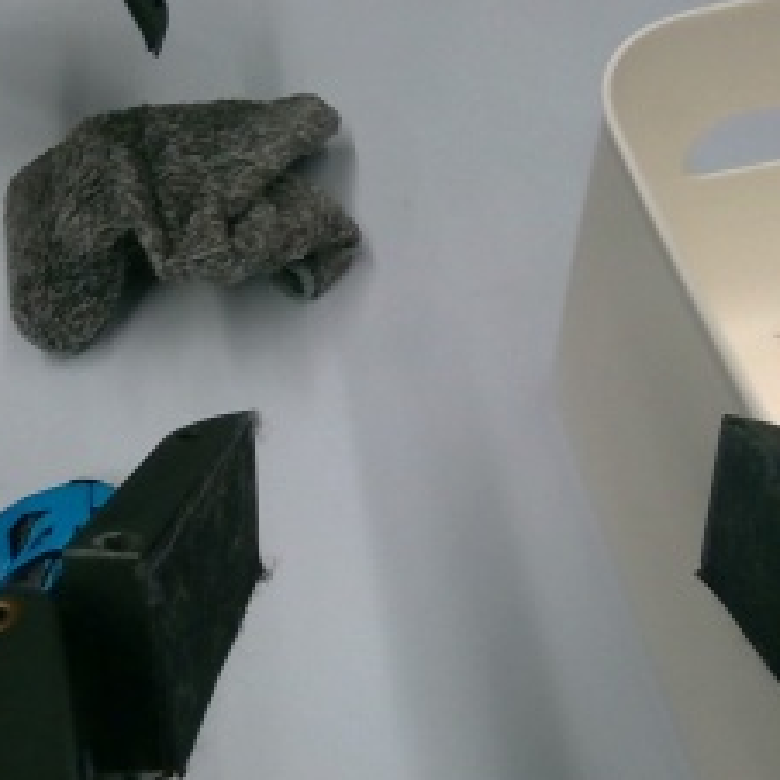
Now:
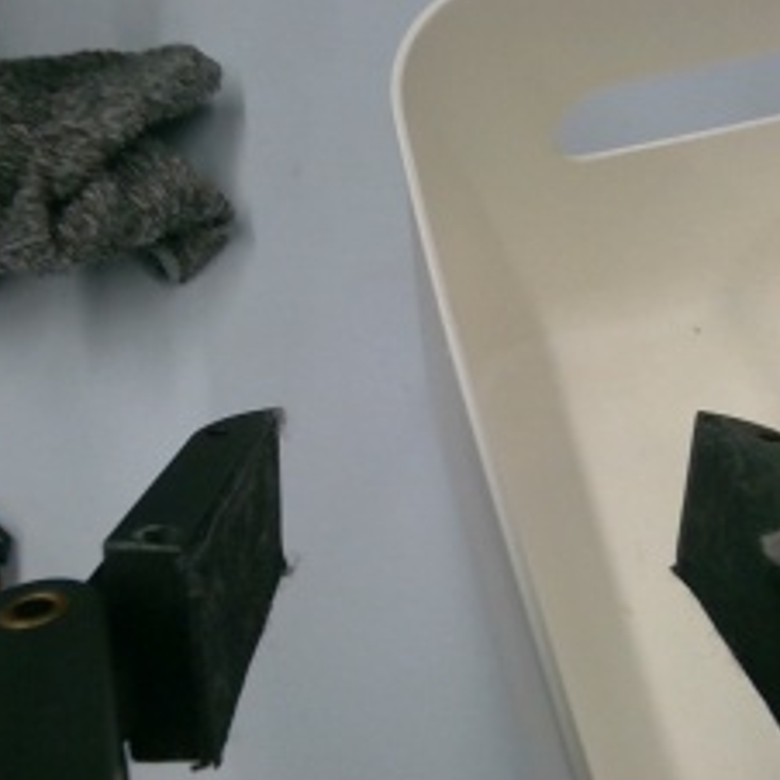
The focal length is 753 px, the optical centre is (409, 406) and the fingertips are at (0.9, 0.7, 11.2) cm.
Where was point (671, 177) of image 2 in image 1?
[768, 196]
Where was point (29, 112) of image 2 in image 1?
[201, 145]
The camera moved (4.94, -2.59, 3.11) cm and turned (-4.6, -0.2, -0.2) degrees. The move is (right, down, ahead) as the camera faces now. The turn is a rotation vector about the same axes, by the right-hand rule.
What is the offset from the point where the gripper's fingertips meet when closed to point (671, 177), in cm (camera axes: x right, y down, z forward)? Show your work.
Same point in image 1: (768, 196)
Lens distortion: small
With the camera's turn undone = (768, 196) rotated by (4.6, 0.2, 0.2) degrees = (782, 130)
Disparity in x = 782 - 671 = 111 px
Pixels from centre = 782 - 409 = 373 px
Depth = (focal length · move right - pixels from centre · move ahead) / disparity = (753 · 4.94 - 373 · 3.11) / 111 = (3719.82 - 1160.03) / 111 = 2559.79 / 111 = 23.1 cm
Right of the camera = (x - centre x) · depth / focal length = (671 - 409) · 23.1 / 753 = 8.0 cm
Down from the camera = (y - centre y) · depth / focal length = (177 - 406) · 23.1 / 753 = -7.0 cm
Offset = (right, down, depth) - fingertips = (8.0, -7.0, 23.1) - (0.9, 0.7, 11.2) = (7.1, -7.7, 11.9) cm
Would the fingertips close on that exact spot? no
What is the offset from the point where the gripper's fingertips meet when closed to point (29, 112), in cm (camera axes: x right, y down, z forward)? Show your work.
Same point in image 1: (201, 145)
Lens distortion: small
With the camera's turn undone = (201, 145) rotated by (4.6, 0.2, 0.2) degrees = (198, 75)
Disparity in x = 198 - 29 = 169 px
Pixels from centre = 198 - 409 = -211 px
Depth = (focal length · move right - pixels from centre · move ahead) / disparity = (753 · 4.94 - (-211) · 3.11) / 169 = (3719.82 - (-656.21)) / 169 = 4376.03 / 169 = 25.9 cm
Right of the camera ≈ -13.2 cm
Down from the camera ≈ -10.2 cm
Offset = (right, down, depth) - fingertips = (-13.2, -10.2, 25.9) - (0.9, 0.7, 11.2) = (-14.1, -10.9, 14.7) cm
Would the fingertips close on that exact spot? no
